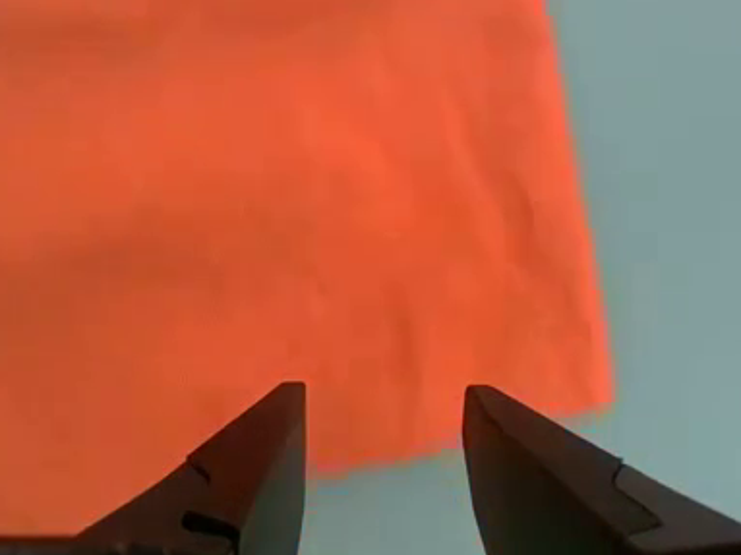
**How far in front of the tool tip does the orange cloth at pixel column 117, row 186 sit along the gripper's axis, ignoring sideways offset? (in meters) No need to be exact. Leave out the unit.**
0.06

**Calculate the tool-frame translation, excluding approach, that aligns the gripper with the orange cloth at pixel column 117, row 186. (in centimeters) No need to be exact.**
left: 6; up: 3

